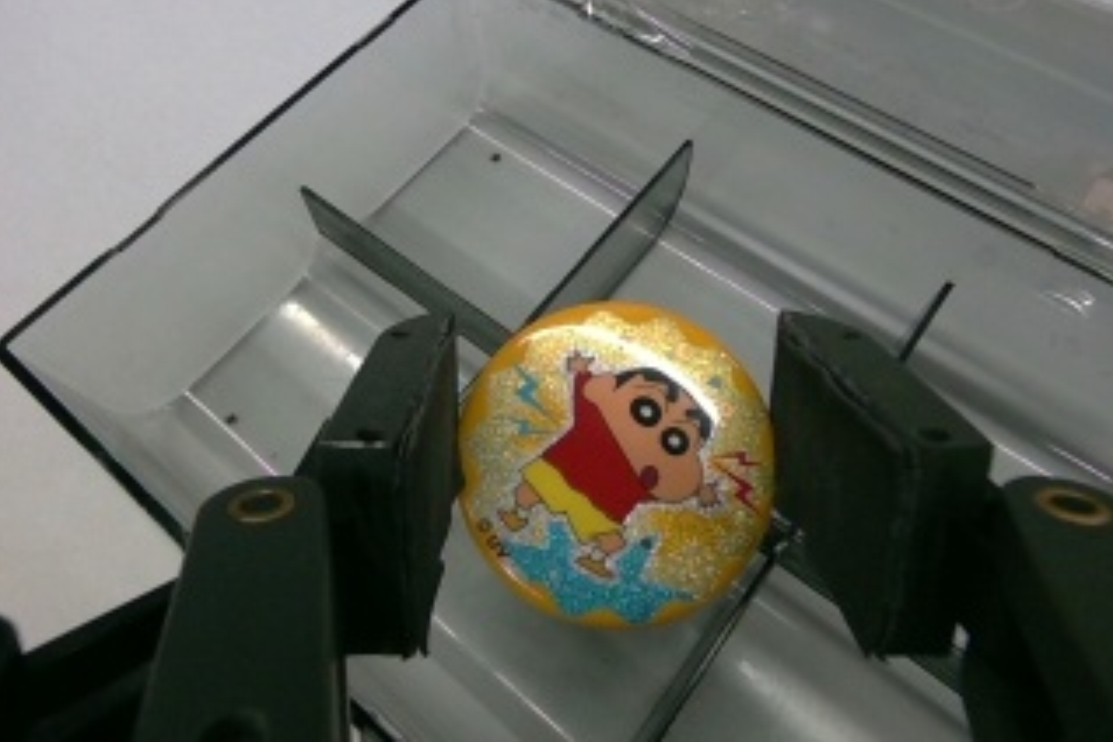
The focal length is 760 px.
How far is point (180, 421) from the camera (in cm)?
16.5
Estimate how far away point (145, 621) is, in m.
0.062
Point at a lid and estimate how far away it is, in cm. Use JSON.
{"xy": [1062, 103], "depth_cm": 18.9}
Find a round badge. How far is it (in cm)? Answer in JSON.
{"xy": [617, 453], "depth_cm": 8.5}
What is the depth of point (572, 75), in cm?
17.3
